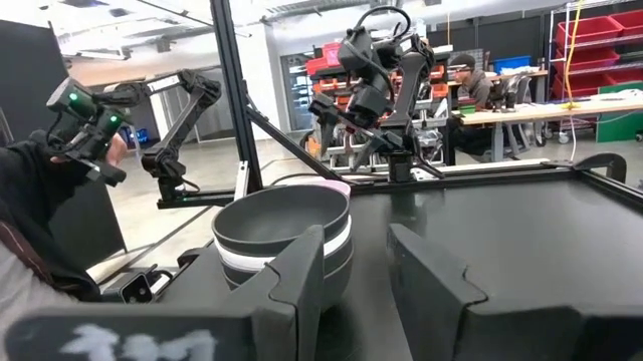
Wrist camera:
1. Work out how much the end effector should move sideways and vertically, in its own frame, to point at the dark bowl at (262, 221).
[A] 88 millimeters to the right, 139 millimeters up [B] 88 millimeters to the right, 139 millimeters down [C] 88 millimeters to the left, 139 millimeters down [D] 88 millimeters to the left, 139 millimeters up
C
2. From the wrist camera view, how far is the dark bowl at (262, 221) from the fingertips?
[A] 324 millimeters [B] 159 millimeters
A
